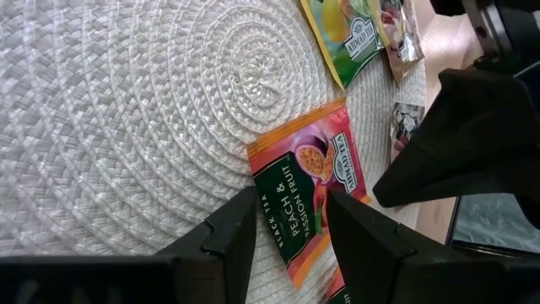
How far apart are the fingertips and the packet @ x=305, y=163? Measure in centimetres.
2.4 centimeters

